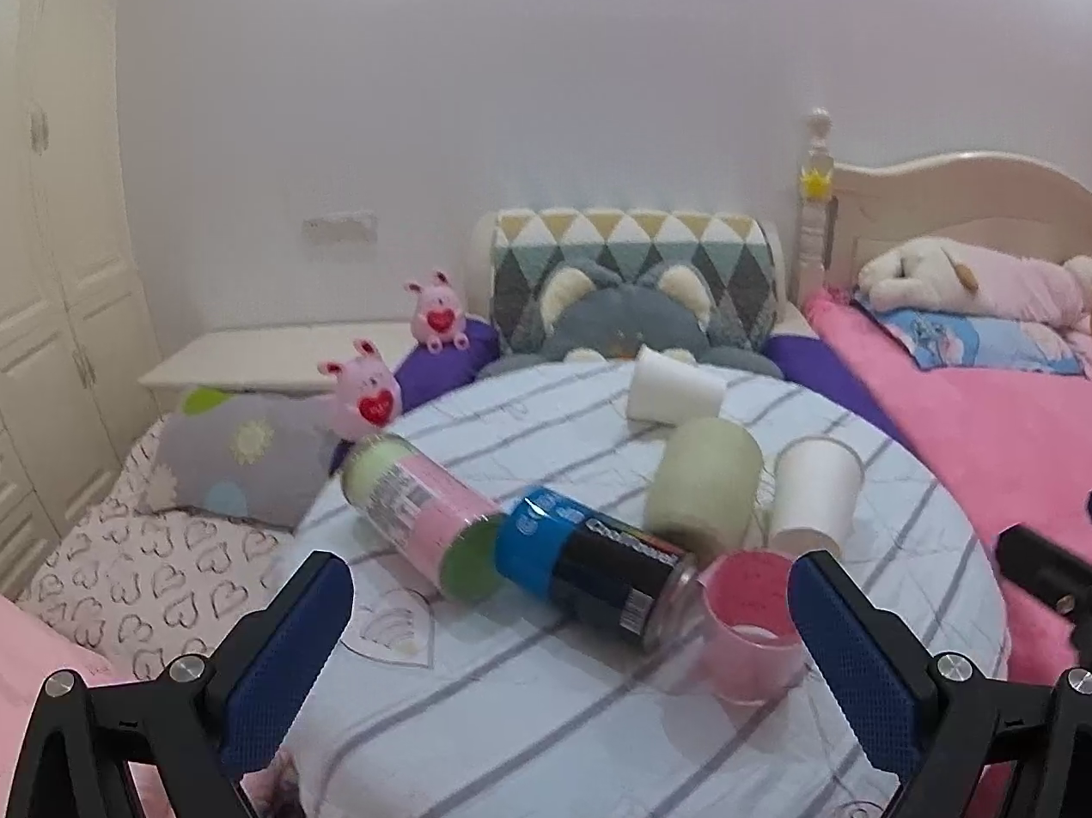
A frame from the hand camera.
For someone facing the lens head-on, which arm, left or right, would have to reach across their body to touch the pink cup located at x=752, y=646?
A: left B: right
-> B
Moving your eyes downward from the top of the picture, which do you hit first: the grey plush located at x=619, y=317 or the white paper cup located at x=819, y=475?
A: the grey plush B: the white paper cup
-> A
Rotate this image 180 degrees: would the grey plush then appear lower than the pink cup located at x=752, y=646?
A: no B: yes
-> B
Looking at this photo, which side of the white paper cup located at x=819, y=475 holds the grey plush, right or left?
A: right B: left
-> B
